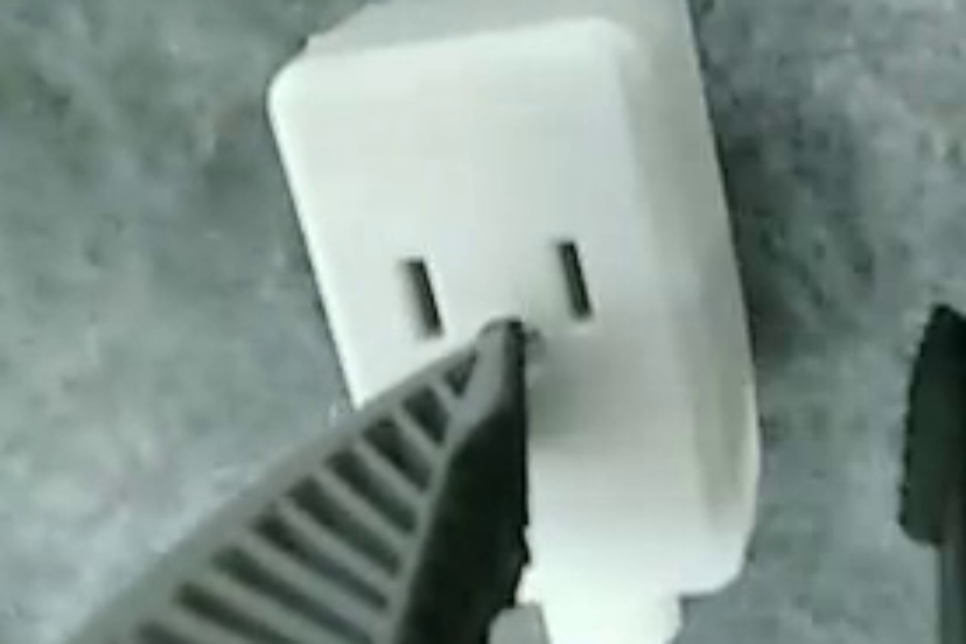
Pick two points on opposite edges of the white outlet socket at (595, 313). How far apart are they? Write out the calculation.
Real span ≈ 3.7 cm
Opposite edges: (341, 362), (740, 286)
Apparent span = √((740 − 341)² + (362 − 286)²) = 406 px
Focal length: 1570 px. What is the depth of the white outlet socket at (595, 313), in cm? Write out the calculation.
Depth = focal length × real span / apparent span = 1570 × 3.7 / 406 = 14.3 cm
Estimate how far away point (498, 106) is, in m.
0.134
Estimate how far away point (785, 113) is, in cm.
14.0
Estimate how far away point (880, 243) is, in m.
0.144
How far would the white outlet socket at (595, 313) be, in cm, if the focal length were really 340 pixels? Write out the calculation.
Depth = focal length × real span / apparent span = 340 × 3.7 / 406 = 3.1 cm
